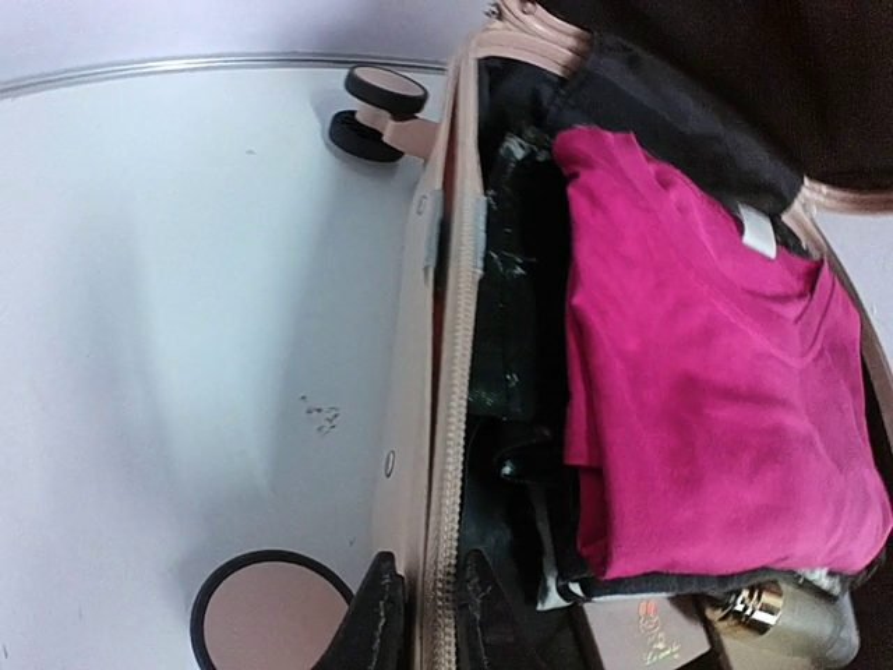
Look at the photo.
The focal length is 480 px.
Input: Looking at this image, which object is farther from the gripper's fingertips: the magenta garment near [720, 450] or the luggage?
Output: the luggage
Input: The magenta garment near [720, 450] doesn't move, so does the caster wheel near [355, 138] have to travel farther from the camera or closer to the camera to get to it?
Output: closer
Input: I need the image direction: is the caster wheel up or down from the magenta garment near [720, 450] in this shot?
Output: up
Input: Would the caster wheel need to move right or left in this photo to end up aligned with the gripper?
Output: right
